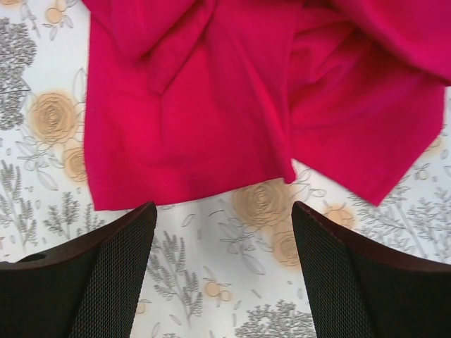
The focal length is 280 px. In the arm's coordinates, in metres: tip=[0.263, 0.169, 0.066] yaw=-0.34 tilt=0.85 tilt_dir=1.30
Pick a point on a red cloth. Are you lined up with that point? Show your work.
Red cloth: pixel (210, 91)
Going straight down, the gripper lands at: (229, 196)
Error right in the picture ~ -0.013 m
Error up in the picture ~ 0.072 m
Picture right, in the arm's axes = (cos(yaw), sin(yaw)) = (cos(-0.34), sin(-0.34)) = (0.943, -0.333)
Picture up, in the arm's axes = (-sin(yaw), cos(yaw)) = (0.333, 0.943)
Move = error right * picture right + error up * picture up = -0.013 * (0.943, -0.333) + 0.072 * (0.333, 0.943) = (0.012, 0.072) m
Target = tip + move = (0.263, 0.169) + (0.012, 0.072) = (0.275, 0.241) m
Distance to move = sqrt(0.012**2 + 0.072**2) = 0.073 m
Lined up (within 0.02 m)? 0.073 >= 0.02, so no
